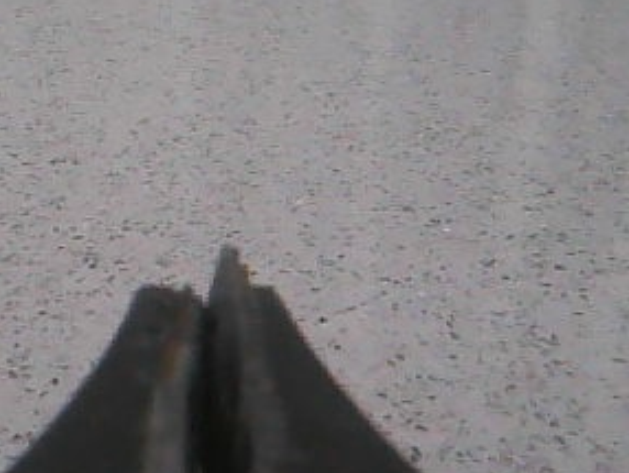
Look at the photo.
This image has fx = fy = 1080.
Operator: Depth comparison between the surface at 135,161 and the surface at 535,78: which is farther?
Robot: The surface at 535,78
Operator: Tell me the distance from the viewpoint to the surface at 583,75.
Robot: Approx. 44.7 cm
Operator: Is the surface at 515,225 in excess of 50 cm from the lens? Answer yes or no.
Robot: No
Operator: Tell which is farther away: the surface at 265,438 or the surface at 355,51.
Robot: The surface at 355,51
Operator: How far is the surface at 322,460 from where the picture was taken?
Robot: Approx. 8.5 cm
